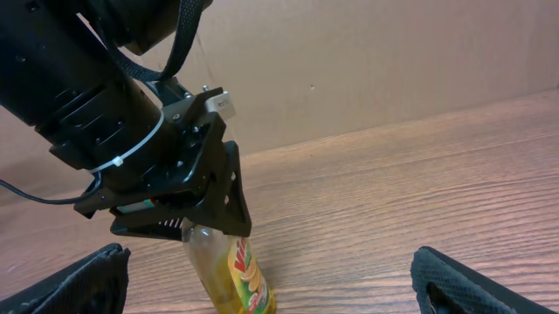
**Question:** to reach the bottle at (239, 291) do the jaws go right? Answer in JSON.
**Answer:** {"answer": false}

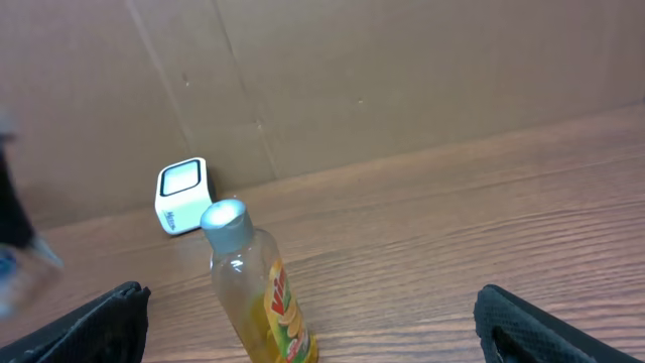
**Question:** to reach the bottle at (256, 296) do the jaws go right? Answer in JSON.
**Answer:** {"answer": false}

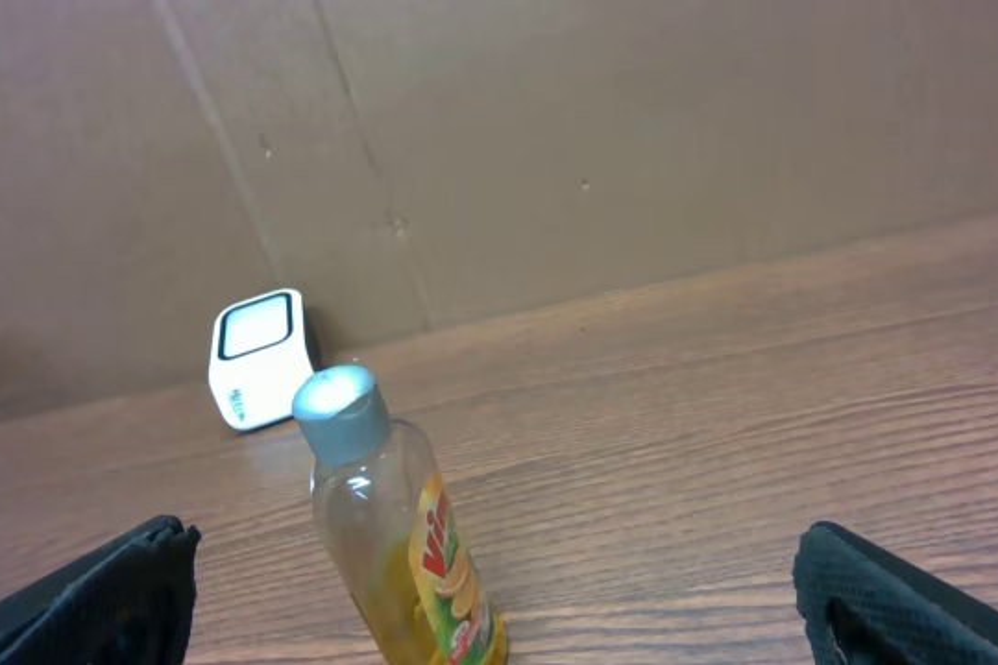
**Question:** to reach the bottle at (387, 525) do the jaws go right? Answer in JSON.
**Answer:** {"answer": false}

